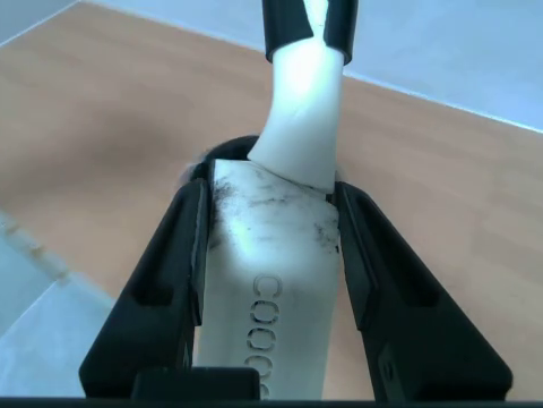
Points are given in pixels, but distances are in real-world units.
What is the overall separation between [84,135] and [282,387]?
2.341 feet

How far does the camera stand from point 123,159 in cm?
65.6

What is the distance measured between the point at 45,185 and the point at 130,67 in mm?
383

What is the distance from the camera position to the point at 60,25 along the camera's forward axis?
100.6 cm

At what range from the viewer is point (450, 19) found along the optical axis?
0.609 metres

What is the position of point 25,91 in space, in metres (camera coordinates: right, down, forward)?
(-0.572, -0.262, 0.810)

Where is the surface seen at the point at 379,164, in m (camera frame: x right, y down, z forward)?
(0.180, -0.066, 0.636)

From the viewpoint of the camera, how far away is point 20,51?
91.7 cm

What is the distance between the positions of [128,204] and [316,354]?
52.5 cm

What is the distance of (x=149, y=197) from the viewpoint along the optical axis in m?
0.598

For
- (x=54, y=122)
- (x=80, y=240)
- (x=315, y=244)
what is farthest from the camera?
(x=54, y=122)

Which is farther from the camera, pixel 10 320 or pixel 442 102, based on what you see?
pixel 10 320

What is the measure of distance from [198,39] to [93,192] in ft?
1.706

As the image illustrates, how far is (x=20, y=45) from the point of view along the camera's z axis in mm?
940

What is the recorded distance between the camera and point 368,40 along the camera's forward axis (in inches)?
27.58

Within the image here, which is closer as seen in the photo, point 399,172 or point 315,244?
point 315,244

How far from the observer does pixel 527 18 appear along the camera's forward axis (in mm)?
559

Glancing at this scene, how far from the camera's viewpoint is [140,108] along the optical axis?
0.752m

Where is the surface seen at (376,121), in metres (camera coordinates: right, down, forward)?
(0.194, -0.155, 0.707)

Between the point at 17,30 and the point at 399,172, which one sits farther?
the point at 17,30

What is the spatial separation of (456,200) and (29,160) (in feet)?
2.455

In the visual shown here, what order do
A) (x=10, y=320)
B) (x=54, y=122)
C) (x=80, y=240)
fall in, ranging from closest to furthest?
(x=80, y=240) → (x=54, y=122) → (x=10, y=320)

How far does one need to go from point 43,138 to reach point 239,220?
739mm
